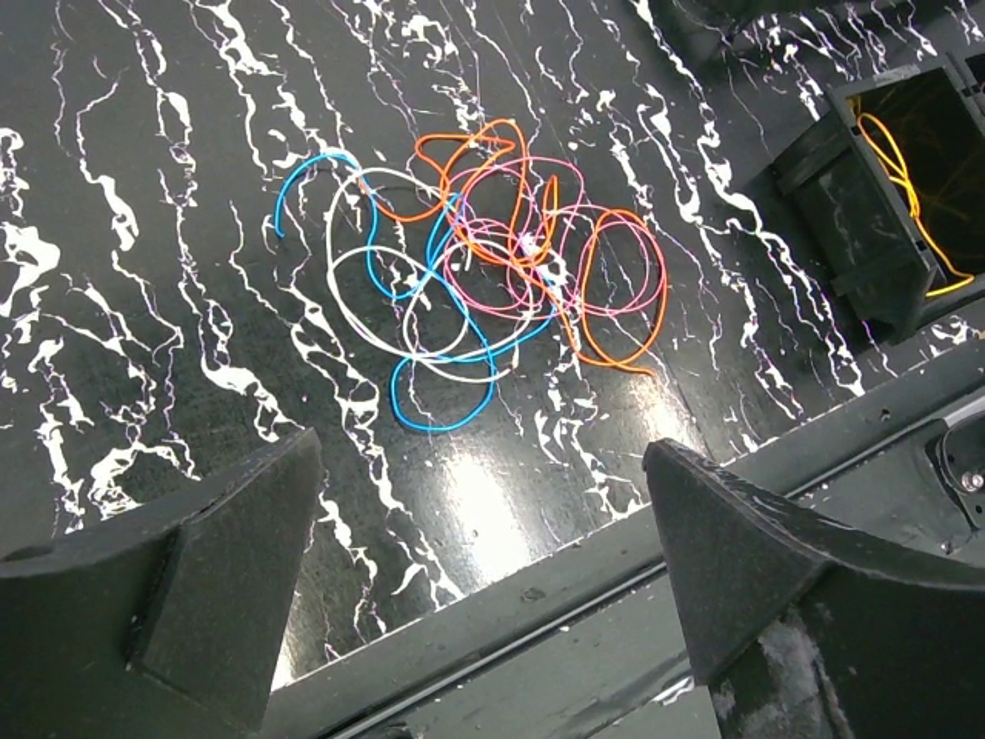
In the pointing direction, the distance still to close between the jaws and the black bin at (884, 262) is 24.8 centimetres.
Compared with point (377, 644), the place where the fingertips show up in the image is higher.
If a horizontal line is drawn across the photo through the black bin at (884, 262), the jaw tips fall below it.
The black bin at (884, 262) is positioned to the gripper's right.
